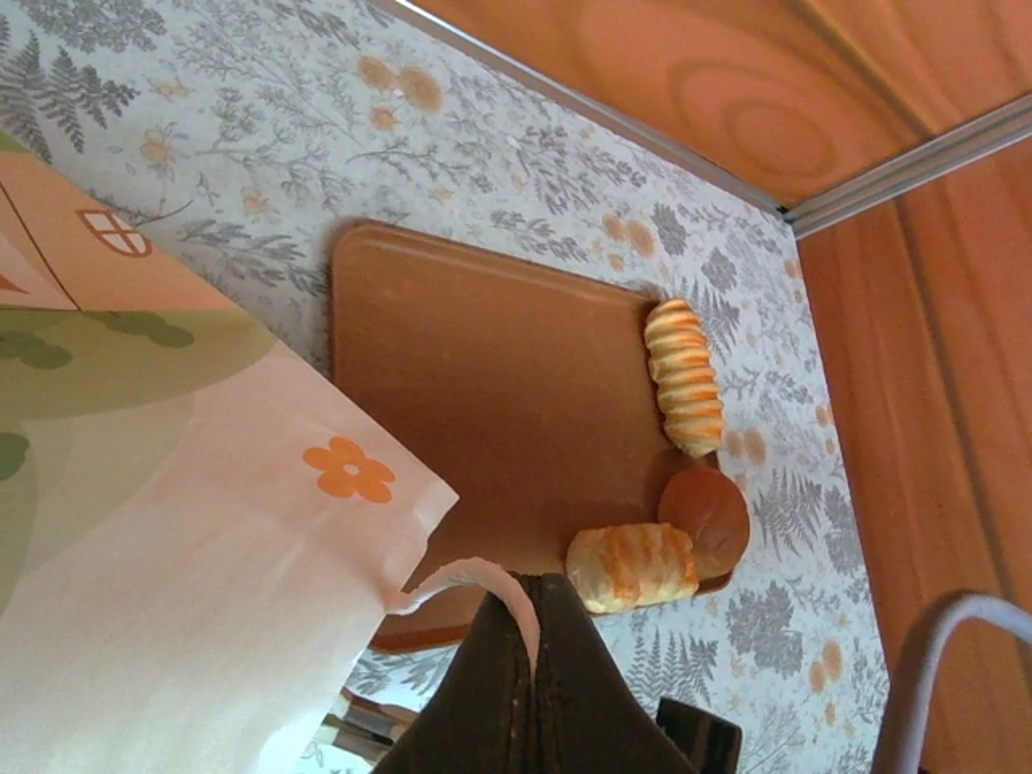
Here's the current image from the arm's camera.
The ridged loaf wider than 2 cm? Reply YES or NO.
YES
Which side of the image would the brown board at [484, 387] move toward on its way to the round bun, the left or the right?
right
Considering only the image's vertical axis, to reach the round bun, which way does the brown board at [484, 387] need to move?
down
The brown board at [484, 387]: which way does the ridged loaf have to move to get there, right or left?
left
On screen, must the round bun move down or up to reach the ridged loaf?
up
